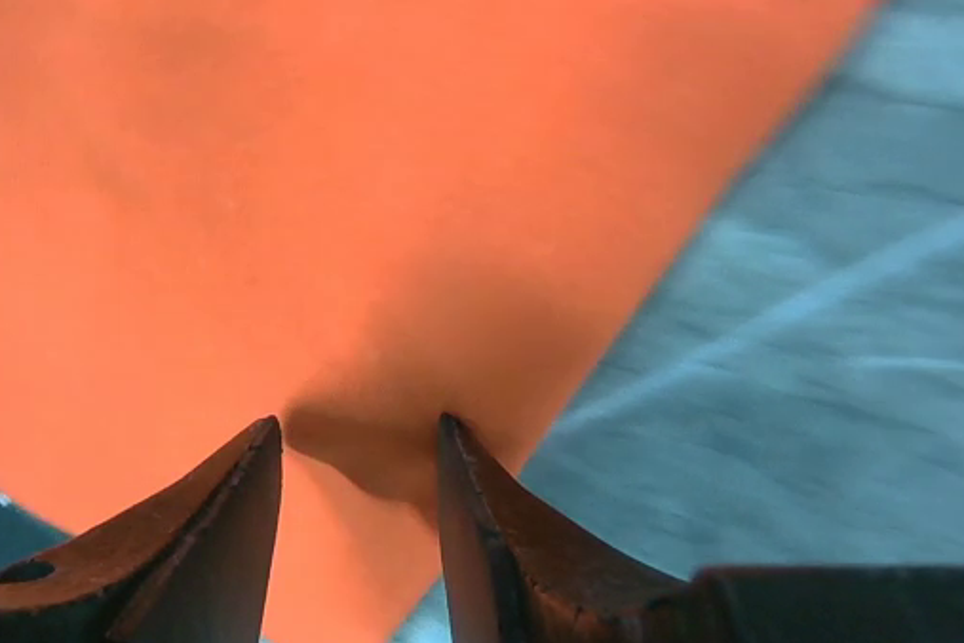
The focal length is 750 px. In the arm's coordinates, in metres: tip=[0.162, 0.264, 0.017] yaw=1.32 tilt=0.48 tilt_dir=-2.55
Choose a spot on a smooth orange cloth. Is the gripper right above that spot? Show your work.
Smooth orange cloth: pixel (134, 174)
Where the gripper would land: (373, 415)
Error right in the picture ≈ -0.050 m
Error up in the picture ≈ 0.046 m
Picture right, in the arm's axes = (cos(yaw), sin(yaw)) = (cos(1.32), sin(1.32)) = (0.248, 0.969)
Picture up, in the arm's axes = (-sin(yaw), cos(yaw)) = (-0.969, 0.248)
Move = error right × picture right + error up × picture up = -0.050 × (0.248, 0.969) + 0.046 × (-0.969, 0.248) = (-0.057, -0.037) m
New position = tip + move = (0.162, 0.264) + (-0.057, -0.037) = (0.105, 0.227) m
Length of the move = √((-0.057)² + (-0.037)²) = 0.068 m
Lined up (within 0.02 m)? 0.068 ≥ 0.02, so no
